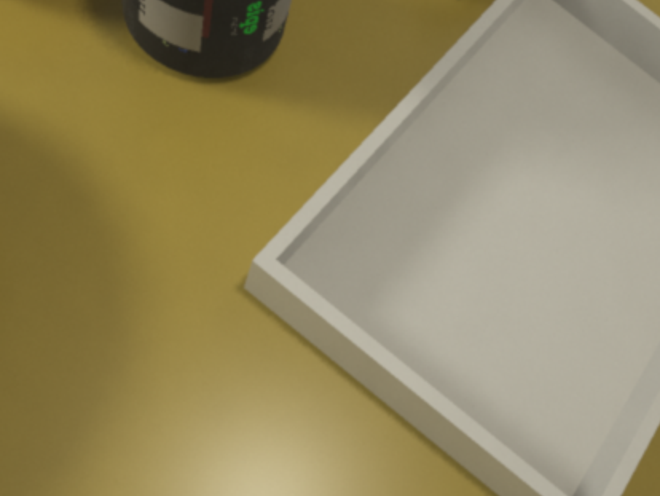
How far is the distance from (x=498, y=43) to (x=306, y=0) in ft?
0.354

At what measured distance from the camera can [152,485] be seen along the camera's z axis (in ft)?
1.117

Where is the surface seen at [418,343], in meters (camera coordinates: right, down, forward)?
(0.041, 0.044, 0.380)

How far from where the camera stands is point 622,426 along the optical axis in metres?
0.371

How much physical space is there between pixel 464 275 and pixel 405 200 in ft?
0.153

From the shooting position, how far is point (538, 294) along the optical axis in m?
0.402

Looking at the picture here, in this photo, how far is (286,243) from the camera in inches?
13.87

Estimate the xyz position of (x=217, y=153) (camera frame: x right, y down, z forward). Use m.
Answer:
(-0.053, -0.045, 0.400)

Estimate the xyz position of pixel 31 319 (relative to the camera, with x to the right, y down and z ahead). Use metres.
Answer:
(-0.122, 0.029, 0.356)

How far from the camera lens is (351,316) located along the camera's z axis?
0.379m

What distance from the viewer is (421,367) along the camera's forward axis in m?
0.376

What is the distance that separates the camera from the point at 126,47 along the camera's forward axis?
0.412 meters

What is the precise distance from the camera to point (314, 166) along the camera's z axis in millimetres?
407

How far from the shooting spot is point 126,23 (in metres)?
0.407
